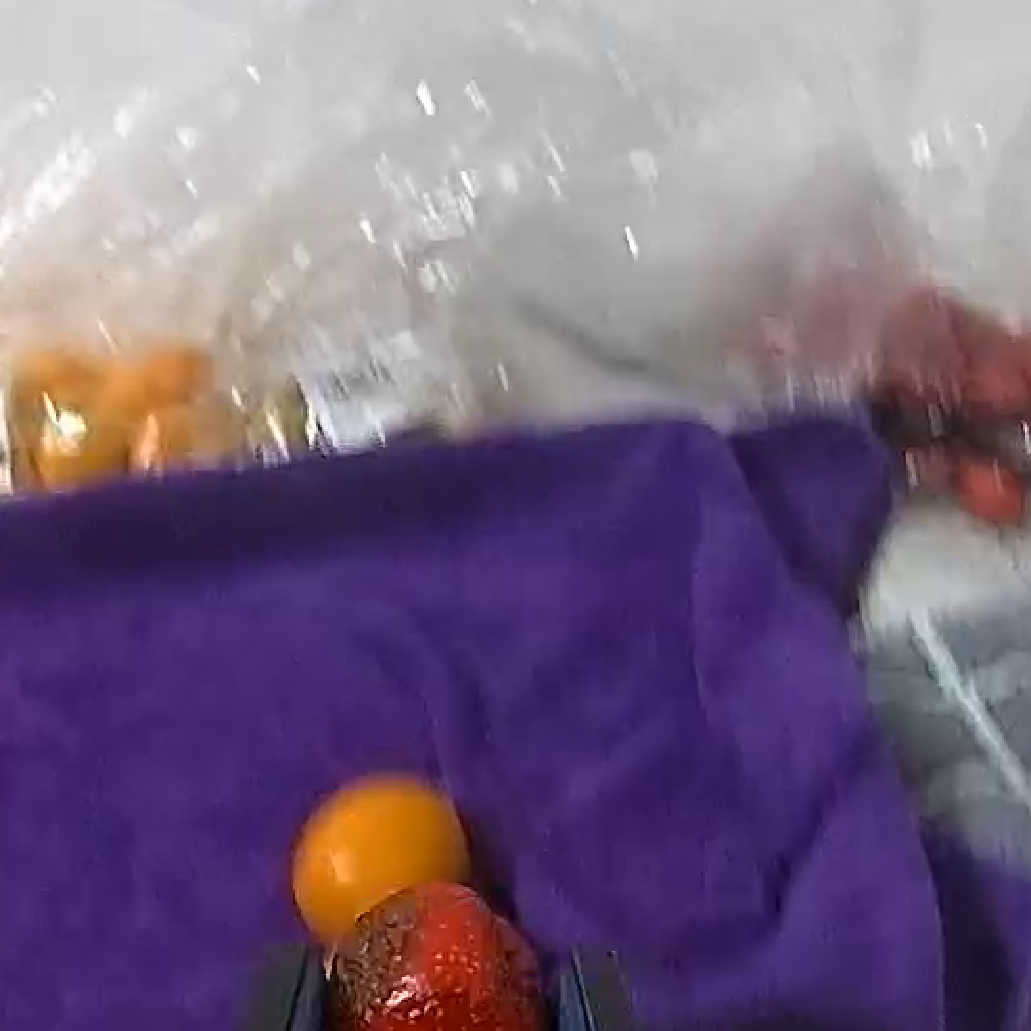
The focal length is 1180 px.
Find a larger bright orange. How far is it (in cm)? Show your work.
Location: (378, 836)
Endpoints: (294, 888), (453, 809)
Apparent size = √((453 − 294)² + (888 − 809)²) = 178 px
True size ≈ 3.4 cm
Depth = focal length × true size ÷ apparent size = 1180 × 3.4 ÷ 178 = 22.5 cm
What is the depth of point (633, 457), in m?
0.323
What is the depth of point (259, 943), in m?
0.236
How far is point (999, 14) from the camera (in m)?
0.385
